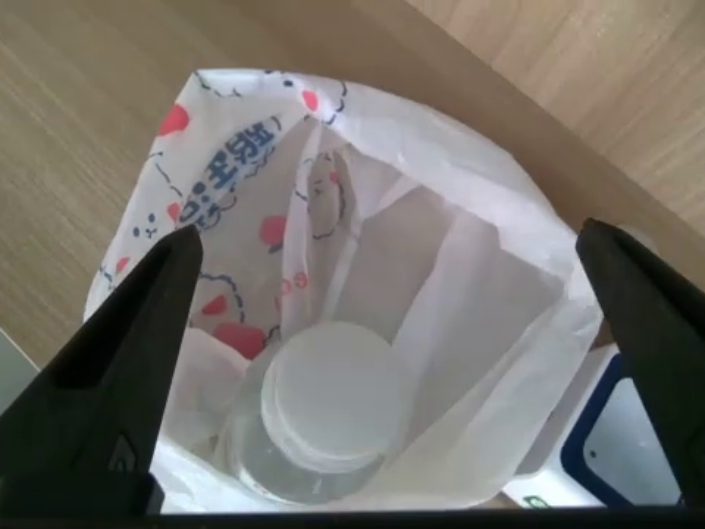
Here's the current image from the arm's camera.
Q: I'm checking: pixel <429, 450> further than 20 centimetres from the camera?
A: Yes
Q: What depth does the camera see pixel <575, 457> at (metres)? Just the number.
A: 0.28
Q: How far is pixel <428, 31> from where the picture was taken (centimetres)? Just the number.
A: 52
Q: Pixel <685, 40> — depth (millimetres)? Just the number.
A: 383
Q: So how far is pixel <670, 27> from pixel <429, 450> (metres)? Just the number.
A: 0.39
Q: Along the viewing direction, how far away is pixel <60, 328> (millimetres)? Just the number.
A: 304
